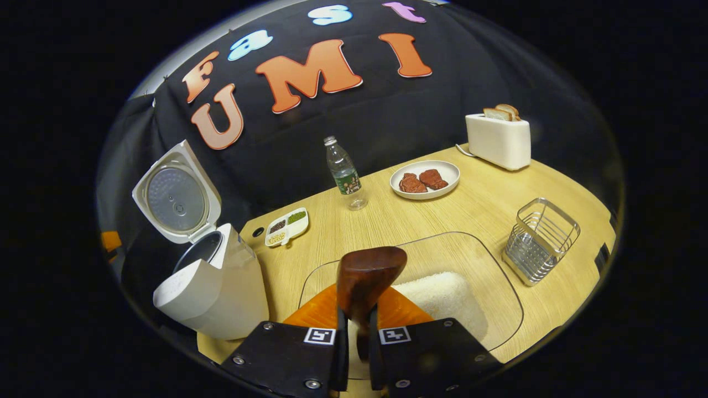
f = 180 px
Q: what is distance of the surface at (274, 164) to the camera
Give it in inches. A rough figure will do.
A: 28 in.
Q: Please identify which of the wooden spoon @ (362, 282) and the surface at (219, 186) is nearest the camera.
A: The wooden spoon @ (362, 282) is closer.
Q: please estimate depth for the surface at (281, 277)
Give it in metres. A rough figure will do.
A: Depth: 0.37 m.
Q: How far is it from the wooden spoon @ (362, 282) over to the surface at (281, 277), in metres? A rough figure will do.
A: Somewhere around 0.38 m.
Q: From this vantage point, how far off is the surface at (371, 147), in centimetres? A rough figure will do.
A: It's 69 cm away.
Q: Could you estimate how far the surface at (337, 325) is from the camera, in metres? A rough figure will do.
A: Estimated at 0.08 m.
